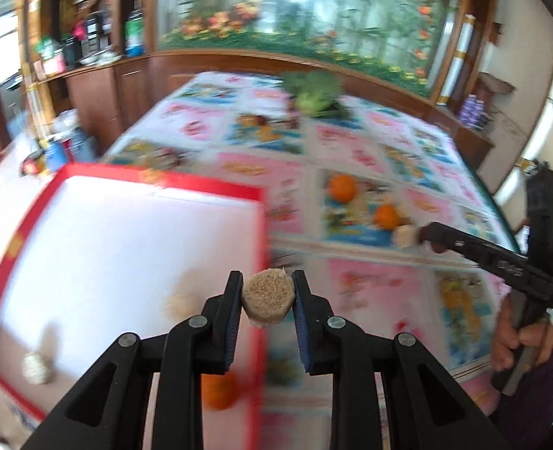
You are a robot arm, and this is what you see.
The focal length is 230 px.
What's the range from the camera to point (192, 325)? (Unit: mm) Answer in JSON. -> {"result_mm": 71}
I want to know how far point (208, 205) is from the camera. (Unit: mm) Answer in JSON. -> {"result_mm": 242}
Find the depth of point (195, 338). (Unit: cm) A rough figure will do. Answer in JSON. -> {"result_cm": 7}
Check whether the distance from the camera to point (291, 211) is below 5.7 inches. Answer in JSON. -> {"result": false}
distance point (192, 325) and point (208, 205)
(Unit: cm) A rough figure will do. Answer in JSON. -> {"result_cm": 19}
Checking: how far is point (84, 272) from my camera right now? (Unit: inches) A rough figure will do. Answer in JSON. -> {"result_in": 6}
